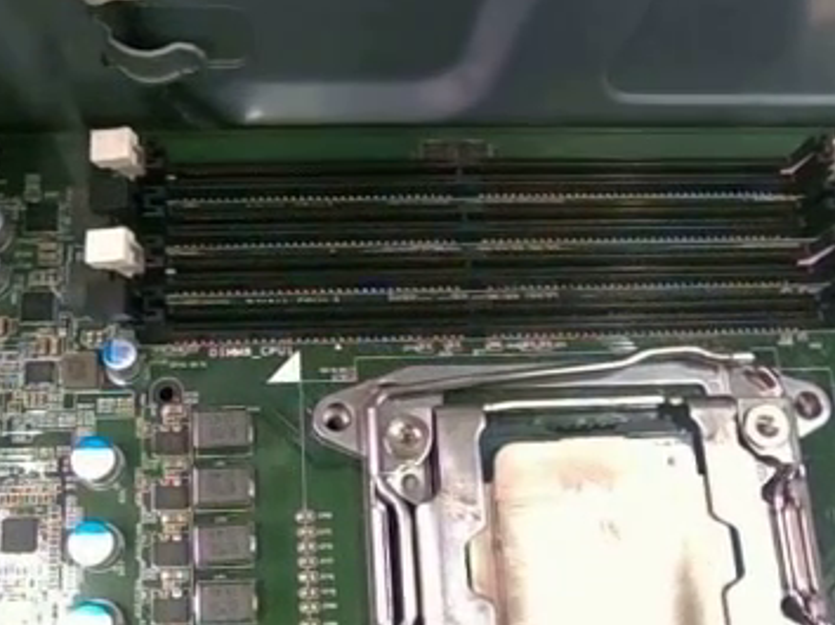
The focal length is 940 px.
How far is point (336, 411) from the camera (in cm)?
18.3
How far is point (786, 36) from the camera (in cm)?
17.8
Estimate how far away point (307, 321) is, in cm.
18.6
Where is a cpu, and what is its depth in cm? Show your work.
Pixel: (605, 557)
Endpoints: (489, 566), (736, 554)
Apparent size = sqrt((736 - 489)**2 + (566 - 554)**2) = 247 px
Physical size ~ 4.7 cm
Distance from the camera = focal length * physical size / apparent size = 940 * 4.7 / 247 = 17.9 cm
